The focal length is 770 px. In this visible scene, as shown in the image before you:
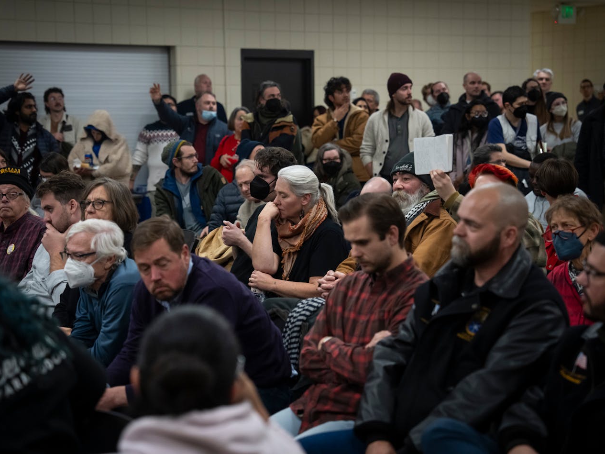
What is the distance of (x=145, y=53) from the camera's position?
9180mm

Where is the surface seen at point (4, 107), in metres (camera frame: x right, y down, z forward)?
(-3.31, -1.32, 8.45)

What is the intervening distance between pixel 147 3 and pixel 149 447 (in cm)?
826

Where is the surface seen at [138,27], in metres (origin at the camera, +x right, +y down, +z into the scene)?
(-1.93, -2.34, 8.97)

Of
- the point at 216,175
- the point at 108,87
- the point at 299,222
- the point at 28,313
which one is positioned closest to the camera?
the point at 28,313

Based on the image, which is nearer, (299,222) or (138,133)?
(299,222)

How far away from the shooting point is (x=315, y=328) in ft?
9.25

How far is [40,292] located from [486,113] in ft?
15.5

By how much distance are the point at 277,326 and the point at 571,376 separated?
1.43 m

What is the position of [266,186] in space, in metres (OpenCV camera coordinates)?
(-0.22, -0.25, 4.64)

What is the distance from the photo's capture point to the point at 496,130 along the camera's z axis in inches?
269

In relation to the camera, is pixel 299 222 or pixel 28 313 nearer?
pixel 28 313

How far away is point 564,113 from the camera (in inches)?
297

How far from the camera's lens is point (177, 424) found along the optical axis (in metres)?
1.41

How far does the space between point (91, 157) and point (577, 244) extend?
5.30 meters

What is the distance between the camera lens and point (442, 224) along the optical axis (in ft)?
11.9

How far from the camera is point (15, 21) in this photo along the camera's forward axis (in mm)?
8382

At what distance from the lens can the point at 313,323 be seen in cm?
313

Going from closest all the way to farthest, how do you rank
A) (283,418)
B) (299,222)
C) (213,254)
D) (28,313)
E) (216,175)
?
(28,313), (283,418), (299,222), (213,254), (216,175)

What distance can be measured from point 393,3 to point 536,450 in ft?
29.4

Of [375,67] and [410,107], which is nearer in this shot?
[410,107]

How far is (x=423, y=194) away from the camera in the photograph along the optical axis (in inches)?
164

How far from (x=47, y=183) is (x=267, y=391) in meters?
2.12
